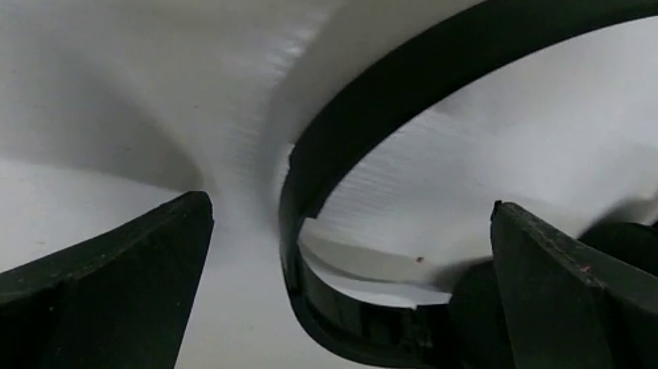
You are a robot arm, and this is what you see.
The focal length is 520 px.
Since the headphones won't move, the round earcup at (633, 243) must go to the left in the image to meet it.
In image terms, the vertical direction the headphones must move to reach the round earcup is up.
